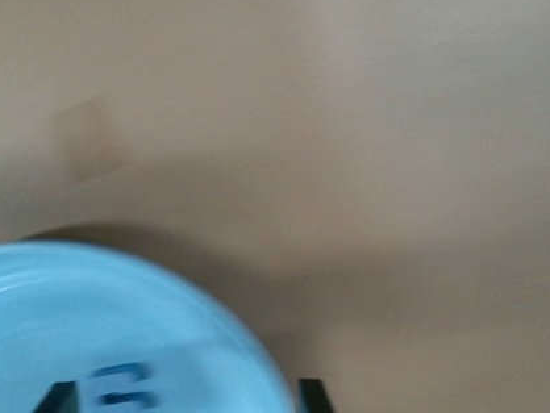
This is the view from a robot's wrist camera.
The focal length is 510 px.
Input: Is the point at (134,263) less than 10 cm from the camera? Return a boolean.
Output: false
